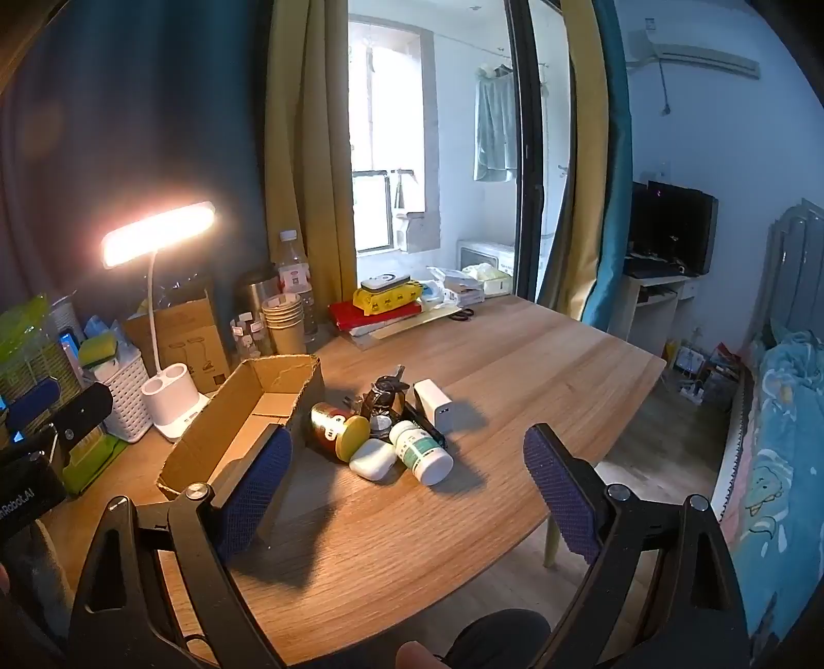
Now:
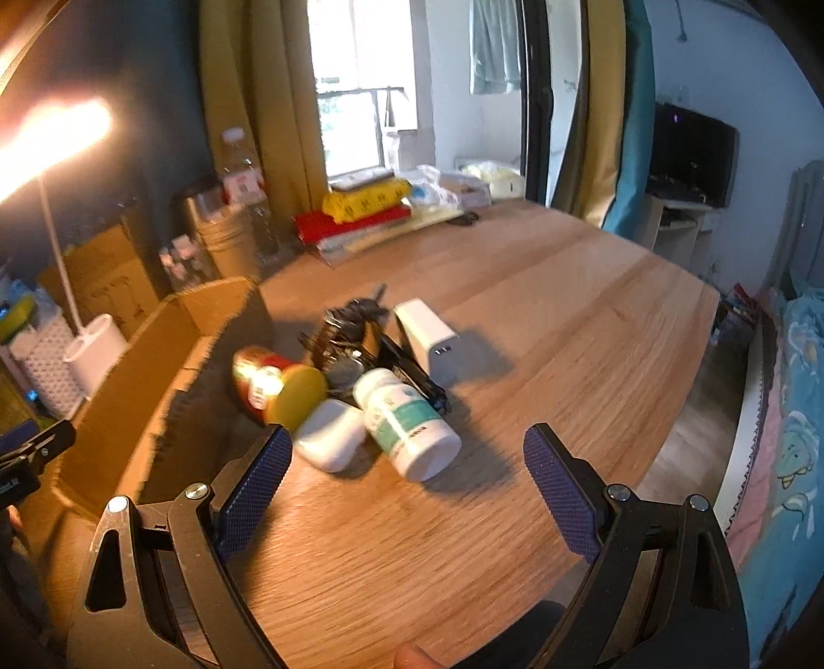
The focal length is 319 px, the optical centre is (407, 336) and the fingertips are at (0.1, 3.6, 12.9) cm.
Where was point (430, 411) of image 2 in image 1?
[436, 444]
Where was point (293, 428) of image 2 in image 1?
[349, 455]
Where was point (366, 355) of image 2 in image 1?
[393, 413]
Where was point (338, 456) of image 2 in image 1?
[378, 471]
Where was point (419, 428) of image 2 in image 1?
[429, 451]
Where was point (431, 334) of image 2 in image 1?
[436, 401]
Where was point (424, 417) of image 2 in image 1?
[432, 446]
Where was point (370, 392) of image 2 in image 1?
[399, 434]
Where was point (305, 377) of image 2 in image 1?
[359, 424]
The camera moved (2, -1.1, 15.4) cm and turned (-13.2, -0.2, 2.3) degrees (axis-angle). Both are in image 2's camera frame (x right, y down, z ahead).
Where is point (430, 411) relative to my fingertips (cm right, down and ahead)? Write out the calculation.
Same point in image 1: (436, 444)
Lens distortion: too large to triangulate
Depth ≈ 19.4 cm
Right of the camera = (x - centre x) * depth / focal length = (430 - 407) * 19.4 / 319 = 1.4 cm
Down from the camera = (y - centre y) * depth / focal length = (411 - 336) * 19.4 / 319 = 4.6 cm
Offset = (right, down, depth) - fingertips = (1.4, 4.6, 19.4) - (0.1, 3.6, 12.9) = (1.3, 1.0, 6.5) cm
Would the fingertips close on that exact spot? no
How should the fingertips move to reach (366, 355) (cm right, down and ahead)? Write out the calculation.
Same point in image 1: (393, 413)
Lens distortion: small
Corrected for the turn = (393, 413) rotated by (13.2, 0.2, -2.3) degrees = (396, 339)
Shift in x = 396 - 366 = 30 px
Pixels from centre = 396 - 407 = -11 px
Depth = (focal length * move right - pixels from centre * move ahead) / shift = (319 * 2 - (-11) * 15.4) / 30 = (638 - (-169.4)) / 30 = 807.4 / 30 = 26.9 cm
Right of the camera = (x - centre x) * depth / focal length = (366 - 407) * 26.9 / 319 = -3.5 cm
Down from the camera = (y - centre y) * depth / focal length = (355 - 336) * 26.9 / 319 = 1.6 cm
Offset = (right, down, depth) - fingertips = (-3.5, 1.6, 26.9) - (0.1, 3.6, 12.9) = (-3.6, -2.0, 14.0) cm
Would the fingertips close on that exact spot? no
